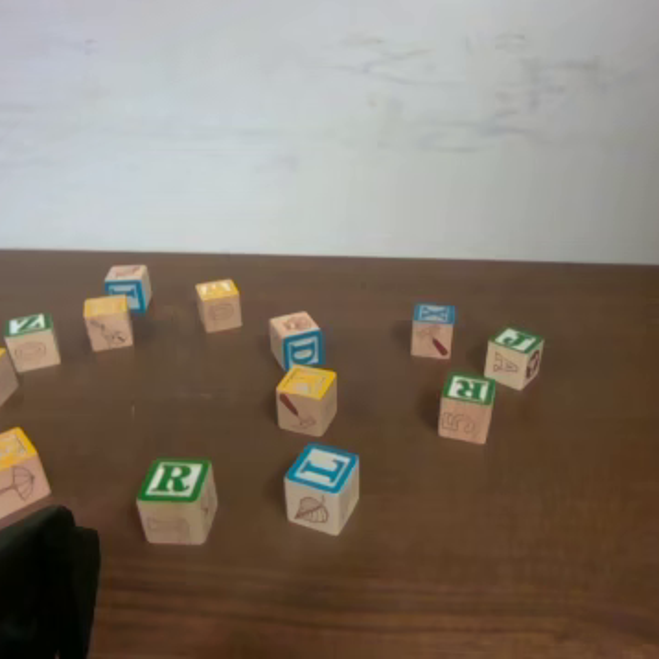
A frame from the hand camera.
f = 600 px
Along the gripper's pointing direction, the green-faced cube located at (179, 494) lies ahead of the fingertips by 6.3 inches.
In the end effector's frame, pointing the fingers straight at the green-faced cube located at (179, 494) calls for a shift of 3.8 inches to the left and 5.0 inches down.
